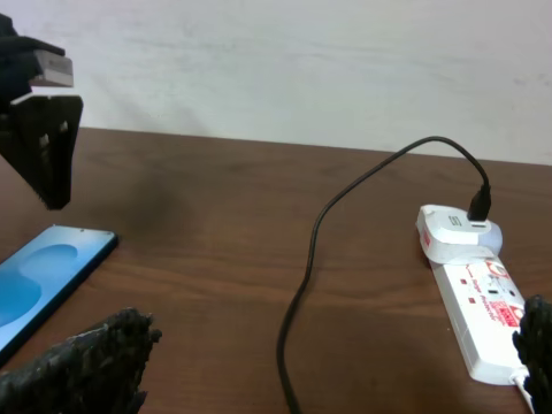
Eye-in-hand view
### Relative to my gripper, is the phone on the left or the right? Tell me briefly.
The phone? left.

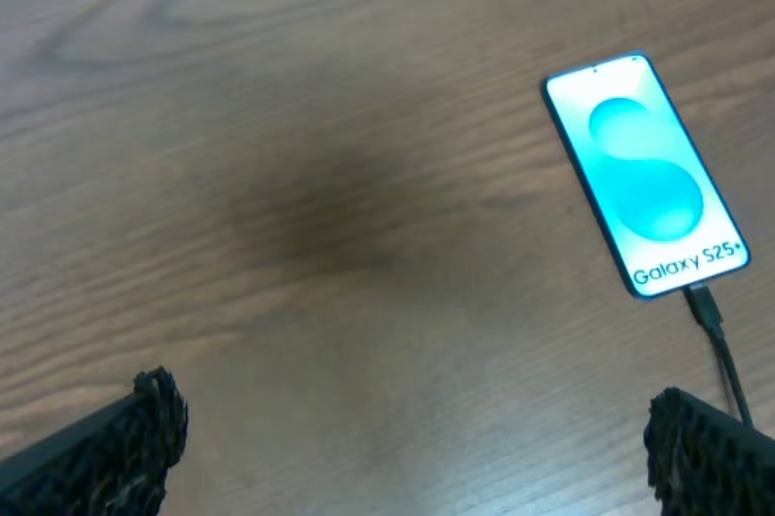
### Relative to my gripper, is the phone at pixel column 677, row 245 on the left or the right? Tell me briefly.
The phone? right.

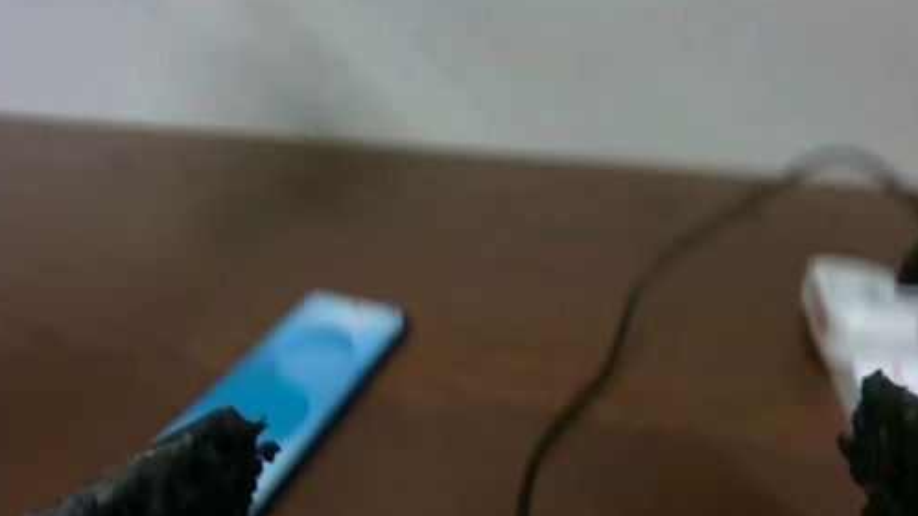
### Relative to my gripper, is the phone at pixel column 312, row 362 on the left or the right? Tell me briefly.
The phone? left.

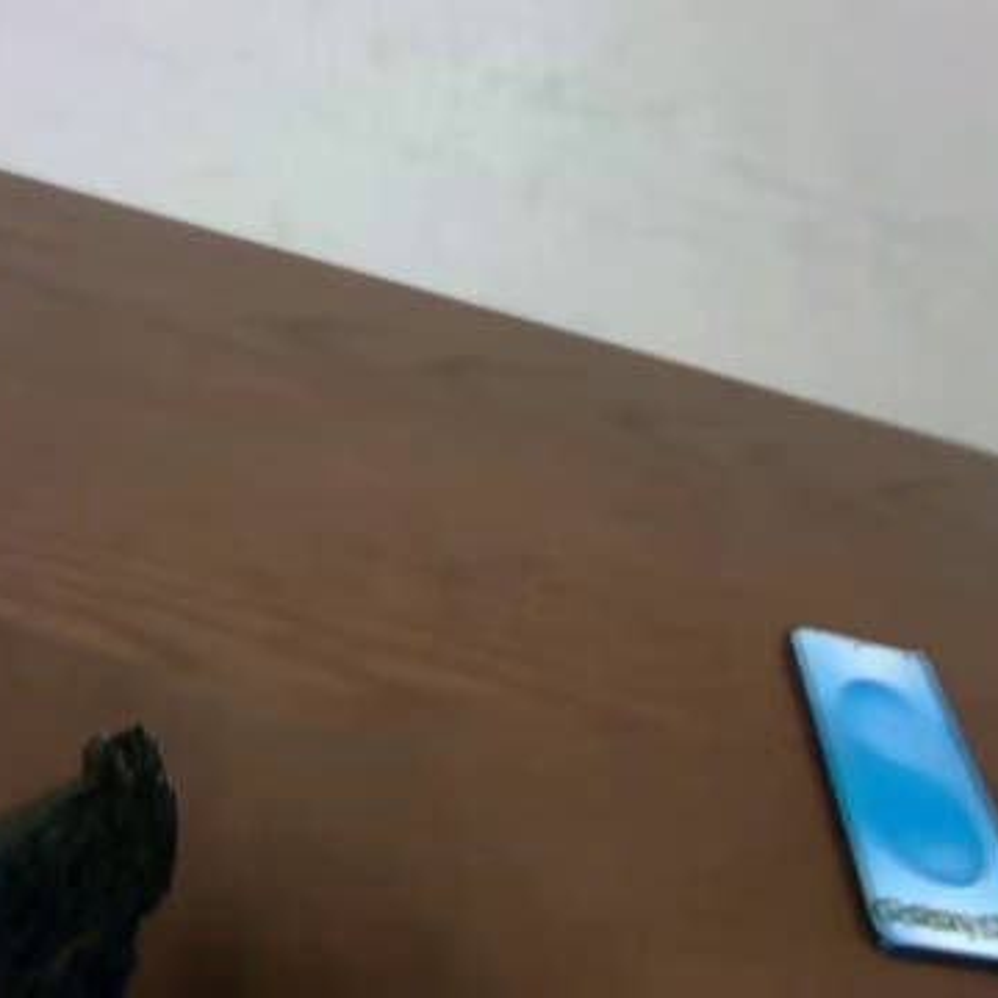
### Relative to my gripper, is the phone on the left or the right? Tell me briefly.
The phone? right.

